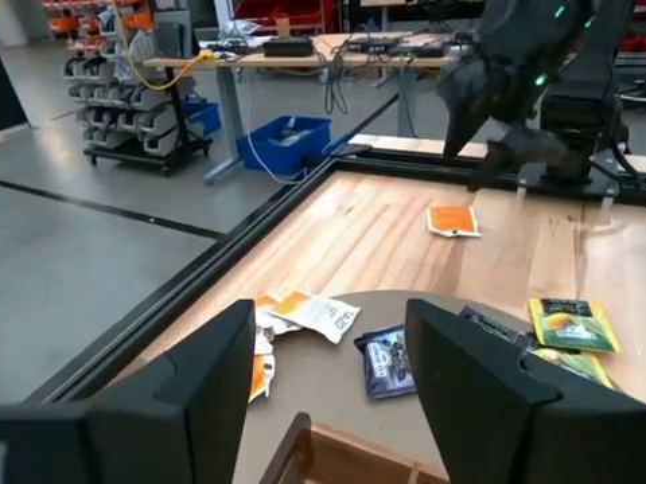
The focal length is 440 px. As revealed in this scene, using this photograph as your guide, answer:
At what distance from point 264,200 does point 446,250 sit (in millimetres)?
2081

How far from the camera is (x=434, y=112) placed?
3272 mm

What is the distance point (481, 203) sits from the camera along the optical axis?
2.161 ft

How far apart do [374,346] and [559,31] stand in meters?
0.319

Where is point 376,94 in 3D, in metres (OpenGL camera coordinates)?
(0.468, 1.321, -3.959)

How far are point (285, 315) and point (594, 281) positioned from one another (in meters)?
0.338

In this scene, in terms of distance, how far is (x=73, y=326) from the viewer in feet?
5.721

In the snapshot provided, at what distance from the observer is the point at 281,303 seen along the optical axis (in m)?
0.478

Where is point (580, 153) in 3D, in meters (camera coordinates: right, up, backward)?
(0.351, 0.120, -0.619)

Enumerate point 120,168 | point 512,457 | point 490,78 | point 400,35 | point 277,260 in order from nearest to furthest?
1. point 512,457
2. point 490,78
3. point 277,260
4. point 400,35
5. point 120,168

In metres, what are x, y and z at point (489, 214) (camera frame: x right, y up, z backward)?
(0.233, 0.039, -0.631)

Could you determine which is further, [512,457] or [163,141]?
[163,141]

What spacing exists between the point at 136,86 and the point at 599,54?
2.673 meters

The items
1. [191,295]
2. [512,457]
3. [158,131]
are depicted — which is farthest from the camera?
[158,131]

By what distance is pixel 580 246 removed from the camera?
55.0 centimetres

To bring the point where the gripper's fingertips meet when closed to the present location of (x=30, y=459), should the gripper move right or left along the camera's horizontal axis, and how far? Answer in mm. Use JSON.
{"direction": "left", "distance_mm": 26}

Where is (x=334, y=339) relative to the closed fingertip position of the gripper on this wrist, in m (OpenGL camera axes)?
(0.008, -0.076, -0.322)

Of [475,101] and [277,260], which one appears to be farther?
[277,260]

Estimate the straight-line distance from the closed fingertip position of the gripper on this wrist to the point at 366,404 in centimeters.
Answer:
29.4

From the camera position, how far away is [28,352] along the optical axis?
1621mm

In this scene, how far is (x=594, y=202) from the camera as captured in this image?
0.635 metres

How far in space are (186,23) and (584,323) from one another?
98.17 inches

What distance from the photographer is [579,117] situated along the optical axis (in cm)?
58.7

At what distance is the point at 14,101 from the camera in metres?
3.961

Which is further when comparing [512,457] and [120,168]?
[120,168]

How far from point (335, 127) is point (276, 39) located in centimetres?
120.7

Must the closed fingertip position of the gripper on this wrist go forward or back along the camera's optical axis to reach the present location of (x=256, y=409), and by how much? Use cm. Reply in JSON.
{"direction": "forward", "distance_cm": 26.8}
